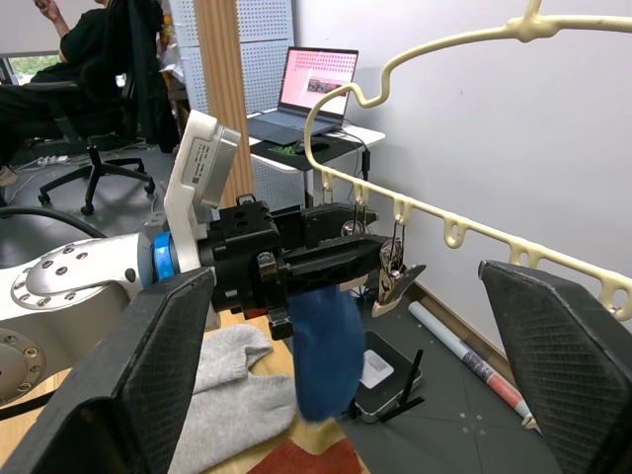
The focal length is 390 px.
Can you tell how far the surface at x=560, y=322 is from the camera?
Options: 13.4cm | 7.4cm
7.4cm
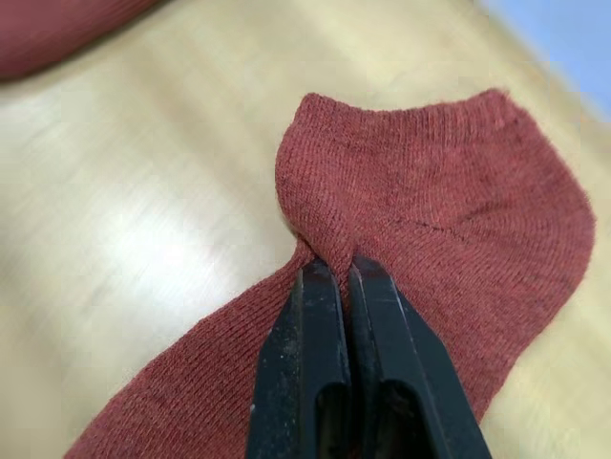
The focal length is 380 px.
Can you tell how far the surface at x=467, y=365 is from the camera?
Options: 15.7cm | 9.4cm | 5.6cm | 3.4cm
9.4cm
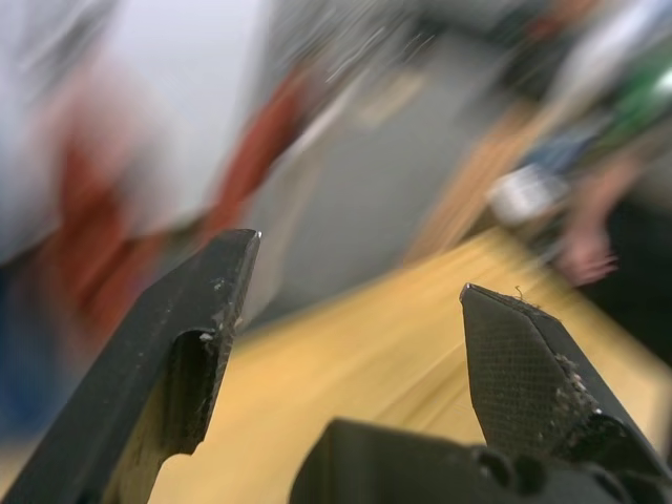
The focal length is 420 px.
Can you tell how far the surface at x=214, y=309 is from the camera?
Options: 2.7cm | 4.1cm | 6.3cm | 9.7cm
6.3cm
